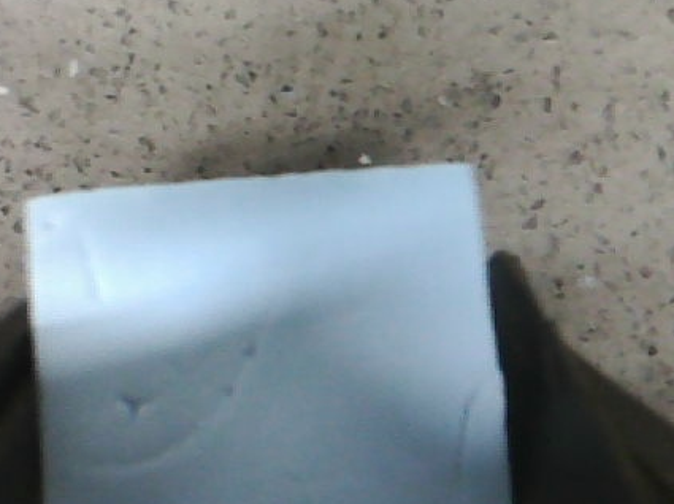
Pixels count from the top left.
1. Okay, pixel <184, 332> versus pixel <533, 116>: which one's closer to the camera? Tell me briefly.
The closer one is pixel <184, 332>.
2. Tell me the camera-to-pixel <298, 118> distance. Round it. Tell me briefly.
Roughly 6in from the viewpoint.
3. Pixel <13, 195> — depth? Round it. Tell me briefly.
6in or so.
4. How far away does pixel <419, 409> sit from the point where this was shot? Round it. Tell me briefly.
Around 4in.
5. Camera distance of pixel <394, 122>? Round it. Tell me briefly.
Roughly 6in from the viewpoint.
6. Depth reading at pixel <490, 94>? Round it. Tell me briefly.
The depth is 6in.
